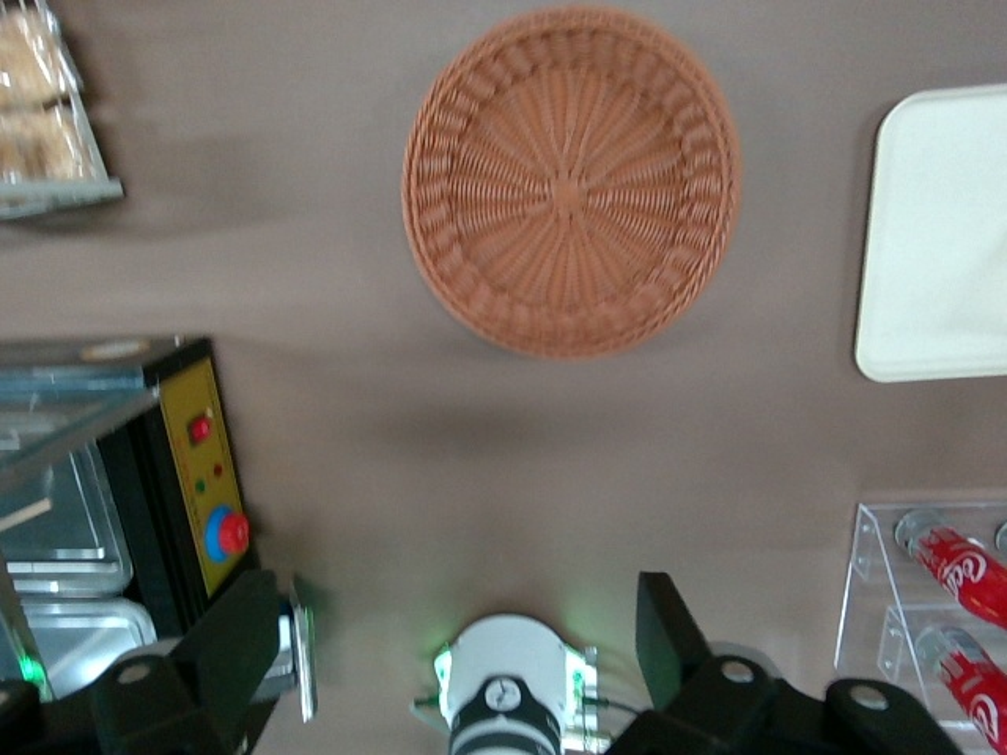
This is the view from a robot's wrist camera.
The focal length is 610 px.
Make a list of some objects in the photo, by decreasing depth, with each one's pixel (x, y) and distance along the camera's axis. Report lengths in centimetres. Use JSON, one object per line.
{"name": "clear plastic container", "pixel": [891, 600], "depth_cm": 70.7}
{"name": "clear plastic container", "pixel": [79, 639], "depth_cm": 63.0}
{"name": "clear plastic container", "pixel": [66, 537], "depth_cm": 60.2}
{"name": "red soda bottle", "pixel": [962, 565], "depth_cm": 59.9}
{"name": "red soda bottle", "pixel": [976, 683], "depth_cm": 59.3}
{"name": "white plastic tray", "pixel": [933, 294], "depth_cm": 58.9}
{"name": "black and yellow machine", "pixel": [173, 482], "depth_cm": 57.3}
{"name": "round wicker basket", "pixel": [571, 183], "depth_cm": 56.7}
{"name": "packaged bread", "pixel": [35, 145], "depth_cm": 56.4}
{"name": "white wire rack", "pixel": [27, 197], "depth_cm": 54.5}

